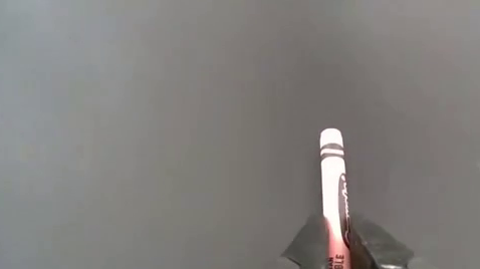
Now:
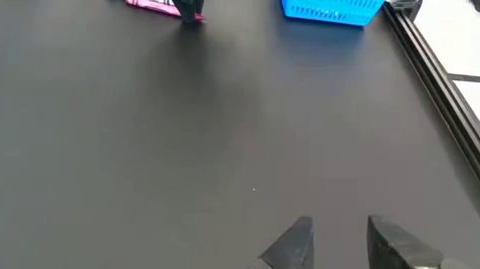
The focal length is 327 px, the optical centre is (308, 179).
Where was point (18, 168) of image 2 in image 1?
[240, 47]
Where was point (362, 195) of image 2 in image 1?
out of view
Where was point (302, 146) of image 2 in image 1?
out of view
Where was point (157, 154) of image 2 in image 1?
[418, 37]
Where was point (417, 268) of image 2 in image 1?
on the gripper
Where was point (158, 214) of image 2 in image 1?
[442, 127]
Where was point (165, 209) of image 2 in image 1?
[451, 120]
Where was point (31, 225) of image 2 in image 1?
[268, 126]
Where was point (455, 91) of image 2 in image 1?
out of view
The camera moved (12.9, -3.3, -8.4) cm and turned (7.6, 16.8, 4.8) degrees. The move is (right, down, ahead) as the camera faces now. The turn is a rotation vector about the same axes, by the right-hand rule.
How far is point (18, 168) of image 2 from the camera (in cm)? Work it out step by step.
In image 1: (240, 47)
Lens distortion: small
Without the rotation = (240, 47) rotated by (-7.6, -16.8, -4.8) degrees = (126, 94)
Shift in x = 126 - 18 = 108 px
Pixels from centre = 126 - 308 = -182 px
Depth = (focal length × move right - pixels from centre × move ahead) / shift = (327 × 12.9 - (-182) × (-8.4)) / 108 = (4218.3 - 1528.8) / 108 = 2689.5 / 108 = 24.9 cm
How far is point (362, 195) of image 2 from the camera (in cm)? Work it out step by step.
In image 1: out of view, so can't triangulate
Depth by eye ≈ 30.6 cm
